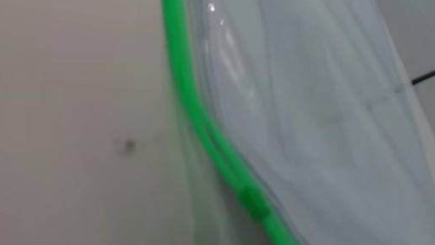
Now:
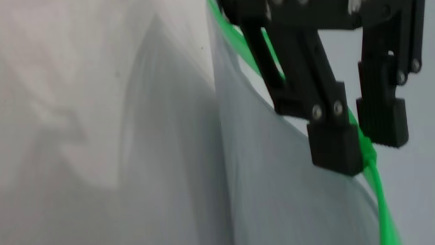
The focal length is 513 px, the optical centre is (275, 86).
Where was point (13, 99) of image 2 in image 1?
out of view
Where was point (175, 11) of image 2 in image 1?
out of view
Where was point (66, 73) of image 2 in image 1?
out of view
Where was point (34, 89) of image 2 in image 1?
out of view
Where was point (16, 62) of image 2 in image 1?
out of view
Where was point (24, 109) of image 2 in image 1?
out of view
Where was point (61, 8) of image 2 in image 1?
out of view
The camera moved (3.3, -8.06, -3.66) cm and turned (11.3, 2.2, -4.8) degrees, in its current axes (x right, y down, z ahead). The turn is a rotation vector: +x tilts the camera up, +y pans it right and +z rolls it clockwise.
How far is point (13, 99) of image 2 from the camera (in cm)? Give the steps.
Match in image 1: out of view, so can't triangulate
Estimated depth ~ 27.2 cm
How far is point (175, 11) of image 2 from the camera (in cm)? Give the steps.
Match in image 1: out of view, so can't triangulate
Estimated depth ~ 42.9 cm
